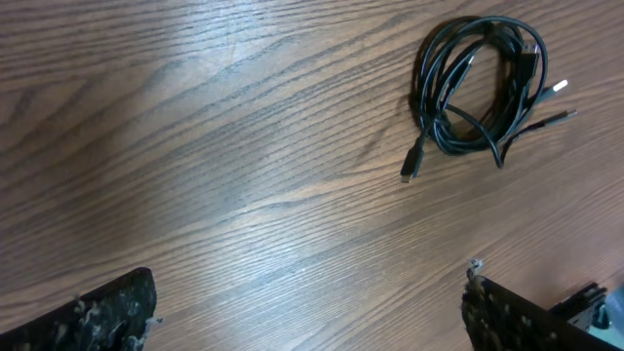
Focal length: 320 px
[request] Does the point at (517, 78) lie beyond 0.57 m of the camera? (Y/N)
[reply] N
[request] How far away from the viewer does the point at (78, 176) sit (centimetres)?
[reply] 21.0
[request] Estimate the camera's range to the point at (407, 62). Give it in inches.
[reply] 10.8
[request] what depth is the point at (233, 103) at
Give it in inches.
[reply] 9.2
